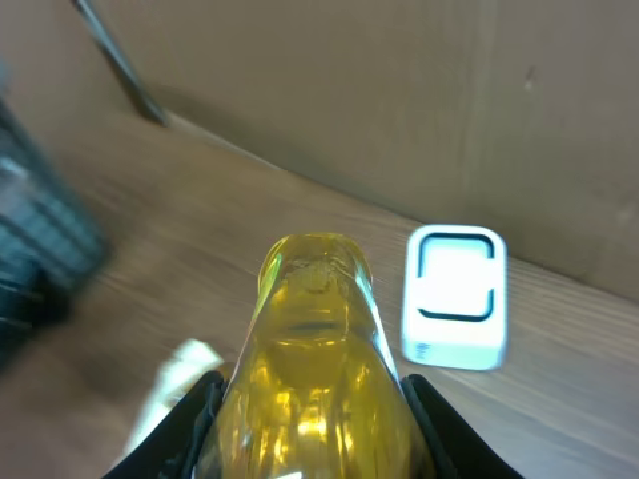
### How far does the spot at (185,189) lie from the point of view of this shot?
~26.6 inches

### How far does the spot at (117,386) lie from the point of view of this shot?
~19.4 inches

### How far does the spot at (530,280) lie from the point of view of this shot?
~18.4 inches

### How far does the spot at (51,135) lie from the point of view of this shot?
~33.8 inches

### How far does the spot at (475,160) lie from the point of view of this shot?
~16.5 inches

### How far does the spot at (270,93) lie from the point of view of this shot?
~21.6 inches

